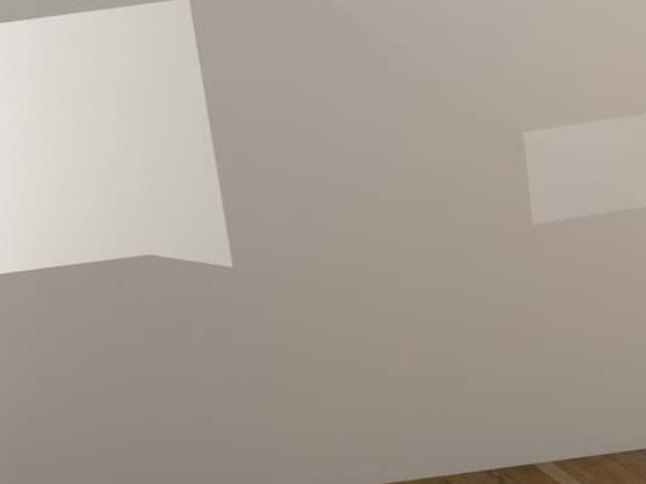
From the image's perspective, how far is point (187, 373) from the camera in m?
3.52

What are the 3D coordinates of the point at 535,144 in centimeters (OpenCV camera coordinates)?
(67, -31, 342)

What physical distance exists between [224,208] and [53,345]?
0.71 meters

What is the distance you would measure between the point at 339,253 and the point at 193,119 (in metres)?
0.62

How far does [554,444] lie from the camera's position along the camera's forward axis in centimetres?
363

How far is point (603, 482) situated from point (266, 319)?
120 cm

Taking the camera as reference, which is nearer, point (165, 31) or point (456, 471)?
point (165, 31)

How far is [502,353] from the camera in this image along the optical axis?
11.7 feet

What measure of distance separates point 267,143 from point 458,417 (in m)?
1.11

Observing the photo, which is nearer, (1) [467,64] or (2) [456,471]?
(1) [467,64]

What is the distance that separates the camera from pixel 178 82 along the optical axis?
3328mm

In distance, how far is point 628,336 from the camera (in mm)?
3569

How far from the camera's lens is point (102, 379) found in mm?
3507

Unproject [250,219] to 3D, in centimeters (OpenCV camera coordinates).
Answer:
(-23, -7, 343)

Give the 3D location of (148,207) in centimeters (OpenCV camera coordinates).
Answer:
(-55, -11, 340)

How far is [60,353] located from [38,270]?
28 cm

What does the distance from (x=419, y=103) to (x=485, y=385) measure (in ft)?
3.14

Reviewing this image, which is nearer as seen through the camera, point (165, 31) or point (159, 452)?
point (165, 31)

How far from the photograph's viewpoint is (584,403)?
361cm

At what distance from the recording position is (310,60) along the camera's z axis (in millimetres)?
3335

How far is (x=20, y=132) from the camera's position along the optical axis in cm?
333
